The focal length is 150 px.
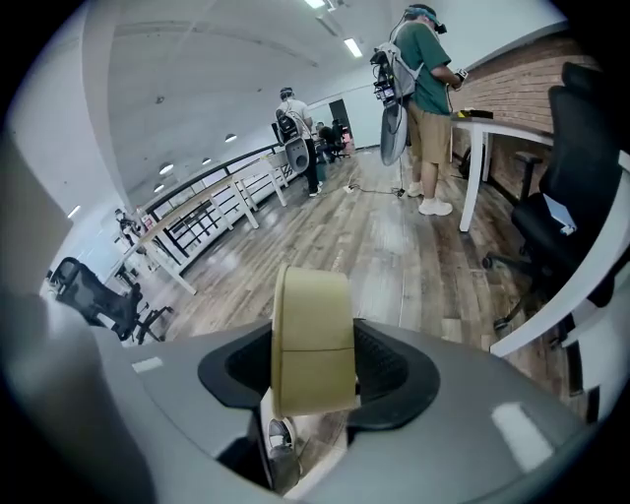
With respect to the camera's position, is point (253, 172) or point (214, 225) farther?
point (214, 225)

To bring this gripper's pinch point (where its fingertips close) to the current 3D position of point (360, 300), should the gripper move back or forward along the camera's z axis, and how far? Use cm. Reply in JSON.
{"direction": "forward", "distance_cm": 64.7}

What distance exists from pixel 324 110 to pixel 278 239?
526.6 cm

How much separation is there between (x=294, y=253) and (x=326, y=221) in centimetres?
48.8

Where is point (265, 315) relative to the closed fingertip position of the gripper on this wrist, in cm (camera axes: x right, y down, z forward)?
(-31.0, 37.6, 75.9)

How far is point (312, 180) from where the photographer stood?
2.137 metres

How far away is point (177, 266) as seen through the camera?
176.3 cm

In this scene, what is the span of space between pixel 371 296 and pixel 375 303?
0.046 m

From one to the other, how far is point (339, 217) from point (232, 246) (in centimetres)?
139.4

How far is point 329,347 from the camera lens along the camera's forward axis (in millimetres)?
86

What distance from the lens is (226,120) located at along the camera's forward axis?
3.687 m

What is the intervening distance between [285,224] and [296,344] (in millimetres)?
1733

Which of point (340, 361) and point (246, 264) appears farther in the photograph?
point (246, 264)

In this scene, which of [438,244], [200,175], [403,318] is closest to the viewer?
[403,318]

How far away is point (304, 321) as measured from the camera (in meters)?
0.089

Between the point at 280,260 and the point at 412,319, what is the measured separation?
1.040m

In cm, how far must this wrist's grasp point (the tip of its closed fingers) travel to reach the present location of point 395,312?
71.4

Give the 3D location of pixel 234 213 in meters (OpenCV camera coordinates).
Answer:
(-1.509, -0.648, 2.546)

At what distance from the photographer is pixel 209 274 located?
148.1 cm

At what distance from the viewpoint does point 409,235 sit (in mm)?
982

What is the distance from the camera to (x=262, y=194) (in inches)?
116.72

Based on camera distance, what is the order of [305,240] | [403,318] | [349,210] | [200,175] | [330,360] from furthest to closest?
[200,175] → [349,210] → [305,240] → [403,318] → [330,360]

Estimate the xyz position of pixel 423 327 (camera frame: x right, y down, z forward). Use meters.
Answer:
(0.487, 0.359, 0.535)

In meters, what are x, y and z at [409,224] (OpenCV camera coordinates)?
(0.754, -0.182, 1.064)

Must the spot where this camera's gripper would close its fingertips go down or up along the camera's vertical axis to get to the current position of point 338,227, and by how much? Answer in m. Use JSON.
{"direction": "up", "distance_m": 0.236}

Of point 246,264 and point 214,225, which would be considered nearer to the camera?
point 246,264

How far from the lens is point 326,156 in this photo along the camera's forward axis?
4.006 meters
